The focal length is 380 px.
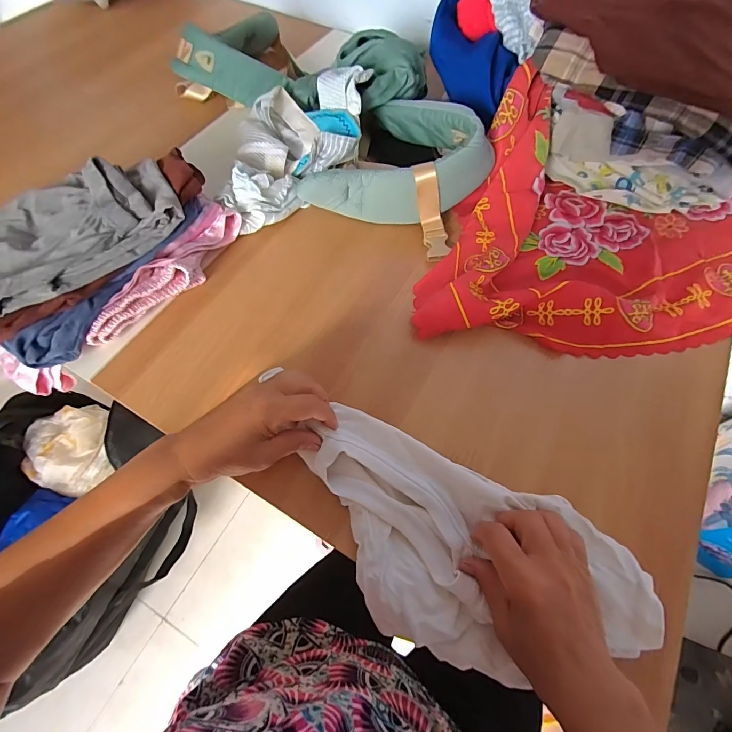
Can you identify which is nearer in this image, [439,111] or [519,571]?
[519,571]

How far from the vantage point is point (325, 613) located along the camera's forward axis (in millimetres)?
510

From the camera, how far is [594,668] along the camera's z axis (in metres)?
0.242

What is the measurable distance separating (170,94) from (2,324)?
535 millimetres

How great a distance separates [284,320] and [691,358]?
0.471 metres

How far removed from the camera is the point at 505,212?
0.501 m

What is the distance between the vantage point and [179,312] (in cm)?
45.3

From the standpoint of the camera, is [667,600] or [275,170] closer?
[667,600]

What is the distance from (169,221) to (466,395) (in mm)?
393

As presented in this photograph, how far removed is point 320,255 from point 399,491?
320 millimetres

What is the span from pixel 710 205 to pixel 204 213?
702 mm

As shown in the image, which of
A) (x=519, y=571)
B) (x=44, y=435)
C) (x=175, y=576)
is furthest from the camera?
(x=175, y=576)

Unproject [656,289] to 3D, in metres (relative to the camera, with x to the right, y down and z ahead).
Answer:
(0.352, -0.093, 0.461)

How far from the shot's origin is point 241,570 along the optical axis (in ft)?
3.319

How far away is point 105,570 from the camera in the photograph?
0.979ft

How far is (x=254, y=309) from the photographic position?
1.491ft

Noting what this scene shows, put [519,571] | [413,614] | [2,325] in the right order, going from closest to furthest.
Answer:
[519,571] < [413,614] < [2,325]

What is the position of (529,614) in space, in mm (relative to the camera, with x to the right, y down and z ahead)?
(111, 169, 258)

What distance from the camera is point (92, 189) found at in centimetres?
45.0

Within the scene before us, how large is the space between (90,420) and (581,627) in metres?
0.944

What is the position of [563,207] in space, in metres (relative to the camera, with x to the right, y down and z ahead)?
(0.275, -0.221, 0.529)

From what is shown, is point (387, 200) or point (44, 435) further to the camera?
point (44, 435)

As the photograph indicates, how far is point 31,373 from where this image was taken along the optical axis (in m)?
0.420
